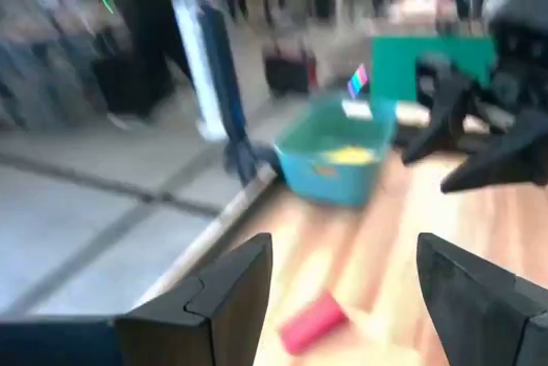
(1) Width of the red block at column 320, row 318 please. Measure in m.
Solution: 0.029 m
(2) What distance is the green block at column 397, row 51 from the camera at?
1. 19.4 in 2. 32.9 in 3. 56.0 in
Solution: 3
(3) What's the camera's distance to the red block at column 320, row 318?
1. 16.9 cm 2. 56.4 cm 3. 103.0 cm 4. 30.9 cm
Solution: 4
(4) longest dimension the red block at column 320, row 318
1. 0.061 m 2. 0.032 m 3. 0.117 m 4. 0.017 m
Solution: 1
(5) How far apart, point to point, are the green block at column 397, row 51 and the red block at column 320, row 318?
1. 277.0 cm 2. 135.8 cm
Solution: 2
